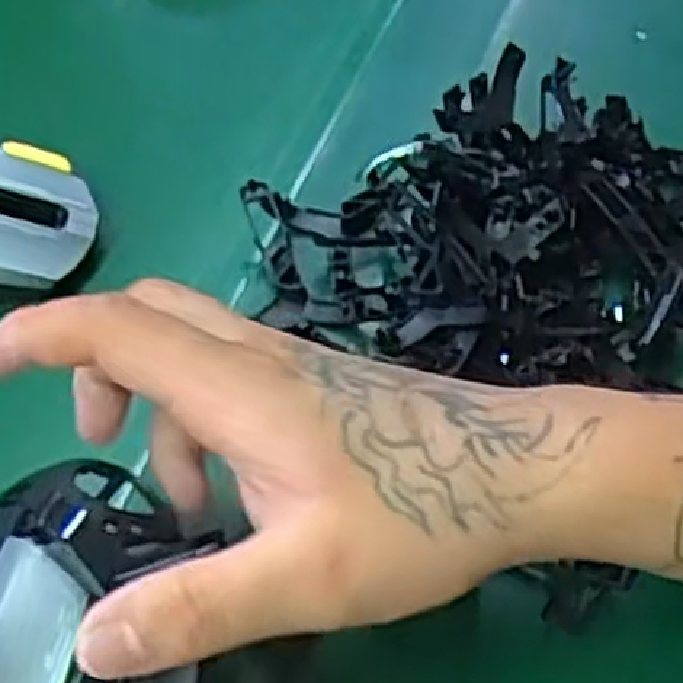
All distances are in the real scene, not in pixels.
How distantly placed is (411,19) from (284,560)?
1.183 feet

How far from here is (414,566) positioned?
30.1 centimetres

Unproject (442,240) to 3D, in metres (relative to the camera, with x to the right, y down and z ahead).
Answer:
(0.038, -0.038, 0.434)

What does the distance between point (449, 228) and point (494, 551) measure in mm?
157

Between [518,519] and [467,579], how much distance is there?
2.1 centimetres

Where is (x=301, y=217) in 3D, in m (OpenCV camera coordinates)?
(-0.015, -0.051, 0.487)

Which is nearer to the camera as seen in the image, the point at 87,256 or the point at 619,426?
the point at 619,426

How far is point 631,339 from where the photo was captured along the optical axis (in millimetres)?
429

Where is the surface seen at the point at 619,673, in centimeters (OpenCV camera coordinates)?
(9.0, 10.8, 36.4)

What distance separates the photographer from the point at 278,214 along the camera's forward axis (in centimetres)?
48.8

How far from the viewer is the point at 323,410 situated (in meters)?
0.309

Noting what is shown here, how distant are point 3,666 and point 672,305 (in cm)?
26.7

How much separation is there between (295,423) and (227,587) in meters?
0.045

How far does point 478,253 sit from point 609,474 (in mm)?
140

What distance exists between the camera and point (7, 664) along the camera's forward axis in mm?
305

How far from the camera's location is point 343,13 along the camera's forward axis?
59.8 centimetres

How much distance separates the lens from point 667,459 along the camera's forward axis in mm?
320

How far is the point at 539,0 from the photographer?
58.8 centimetres

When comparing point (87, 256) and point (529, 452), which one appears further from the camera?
point (87, 256)

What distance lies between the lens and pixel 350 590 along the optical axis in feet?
0.967
